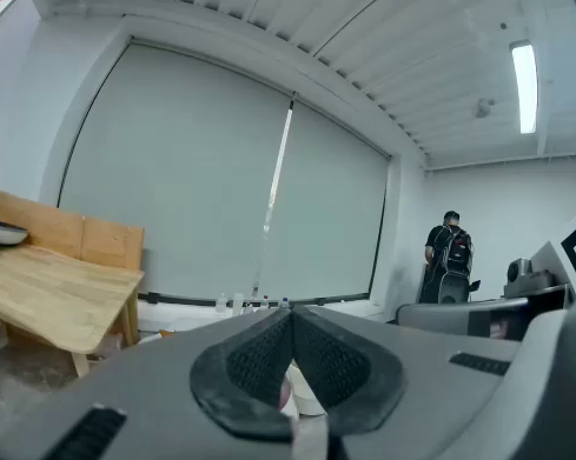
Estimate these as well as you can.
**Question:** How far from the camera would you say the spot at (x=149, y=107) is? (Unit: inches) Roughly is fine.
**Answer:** 39

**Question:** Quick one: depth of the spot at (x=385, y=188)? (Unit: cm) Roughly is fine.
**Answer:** 242

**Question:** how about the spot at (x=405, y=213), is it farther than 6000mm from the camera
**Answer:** Nope.

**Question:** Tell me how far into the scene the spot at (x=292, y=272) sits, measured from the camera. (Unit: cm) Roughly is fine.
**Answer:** 173

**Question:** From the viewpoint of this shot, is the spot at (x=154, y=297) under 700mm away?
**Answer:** Nope.

